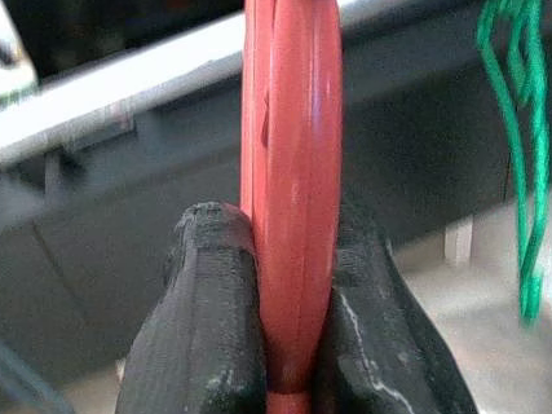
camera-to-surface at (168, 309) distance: 6.5 cm
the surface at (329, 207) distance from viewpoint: 6.3 cm
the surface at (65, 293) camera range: 74.3 cm
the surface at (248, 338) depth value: 6.2 cm
